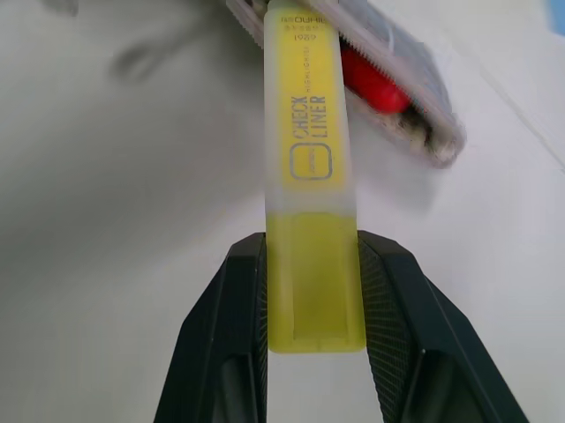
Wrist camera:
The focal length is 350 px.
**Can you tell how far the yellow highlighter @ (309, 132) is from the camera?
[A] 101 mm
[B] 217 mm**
A

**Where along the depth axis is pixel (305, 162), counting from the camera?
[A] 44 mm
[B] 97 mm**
B

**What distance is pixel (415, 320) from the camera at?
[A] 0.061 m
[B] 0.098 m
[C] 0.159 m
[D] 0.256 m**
A

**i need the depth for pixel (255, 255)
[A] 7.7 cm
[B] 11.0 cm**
A

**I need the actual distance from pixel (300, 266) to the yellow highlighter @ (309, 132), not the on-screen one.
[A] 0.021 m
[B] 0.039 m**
B

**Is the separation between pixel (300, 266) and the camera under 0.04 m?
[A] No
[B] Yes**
A

